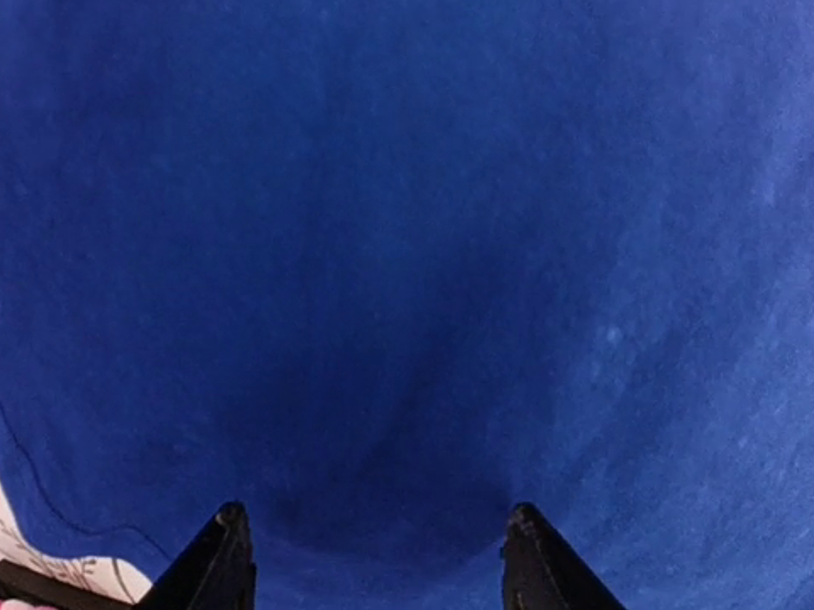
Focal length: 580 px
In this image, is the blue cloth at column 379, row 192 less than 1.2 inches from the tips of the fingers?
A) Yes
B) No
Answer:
B
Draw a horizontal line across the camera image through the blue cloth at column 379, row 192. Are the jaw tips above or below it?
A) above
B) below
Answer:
B
